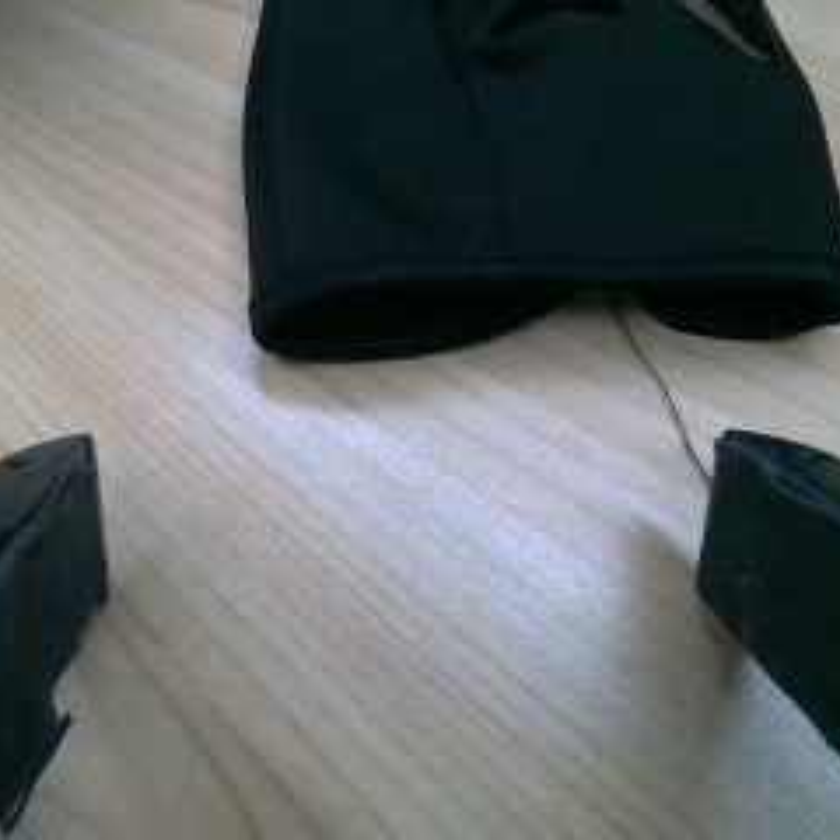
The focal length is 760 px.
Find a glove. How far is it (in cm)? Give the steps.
Position in the image: (512, 152)
Edge pixels: (246, 180), (834, 180)
Span in the image = 834 - 246 = 588 px
Actual span: about 9.2 cm
Distance = focal length * actual span / span in the image = 760 * 9.2 / 588 = 11.9 cm
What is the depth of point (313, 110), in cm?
12.6
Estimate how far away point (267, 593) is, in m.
0.101
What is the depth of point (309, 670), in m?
0.096
